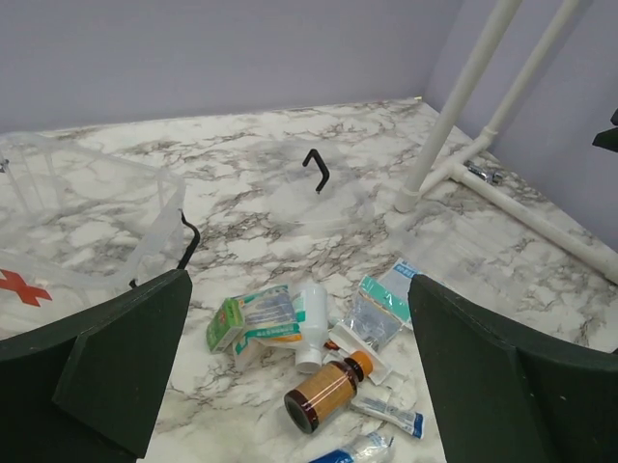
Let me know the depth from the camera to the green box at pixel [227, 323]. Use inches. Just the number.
15.3
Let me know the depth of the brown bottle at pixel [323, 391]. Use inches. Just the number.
14.6
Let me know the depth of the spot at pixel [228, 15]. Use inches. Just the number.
25.5
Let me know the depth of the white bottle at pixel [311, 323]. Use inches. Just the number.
16.6
